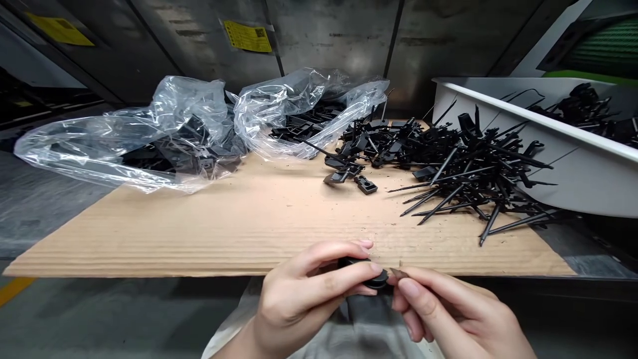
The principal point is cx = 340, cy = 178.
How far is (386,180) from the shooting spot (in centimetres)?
24.9

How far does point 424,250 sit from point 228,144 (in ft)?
1.052

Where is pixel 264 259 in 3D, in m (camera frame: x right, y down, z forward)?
(-0.077, 0.108, 0.160)

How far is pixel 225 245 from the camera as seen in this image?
171 millimetres

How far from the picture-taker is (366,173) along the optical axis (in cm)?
26.1

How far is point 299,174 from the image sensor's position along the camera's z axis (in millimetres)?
257

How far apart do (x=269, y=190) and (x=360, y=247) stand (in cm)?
16.7

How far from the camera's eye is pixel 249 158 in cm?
28.8

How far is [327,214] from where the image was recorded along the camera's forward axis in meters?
0.200

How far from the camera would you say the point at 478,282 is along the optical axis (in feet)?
0.574

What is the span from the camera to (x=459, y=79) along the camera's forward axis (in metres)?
0.380

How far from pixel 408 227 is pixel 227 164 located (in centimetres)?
28.3

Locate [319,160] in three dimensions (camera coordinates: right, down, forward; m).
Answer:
(-0.038, -0.045, 0.287)

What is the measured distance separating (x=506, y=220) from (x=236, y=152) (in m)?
0.390

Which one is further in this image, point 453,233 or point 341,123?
point 341,123

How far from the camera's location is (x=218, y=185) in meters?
0.235

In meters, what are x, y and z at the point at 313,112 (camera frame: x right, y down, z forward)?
(-0.064, -0.208, 0.373)

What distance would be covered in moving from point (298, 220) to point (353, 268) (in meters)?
0.104

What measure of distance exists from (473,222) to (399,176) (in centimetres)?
12.1
